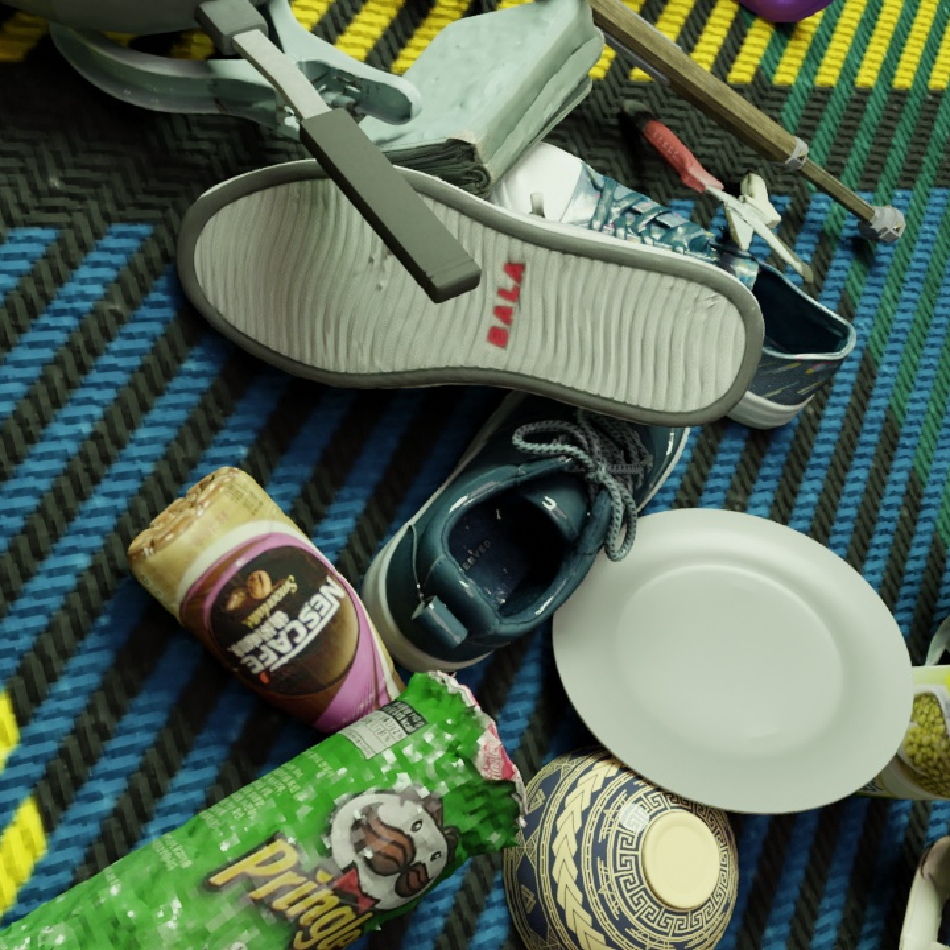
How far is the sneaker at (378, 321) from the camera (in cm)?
56.6
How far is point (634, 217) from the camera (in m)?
0.617
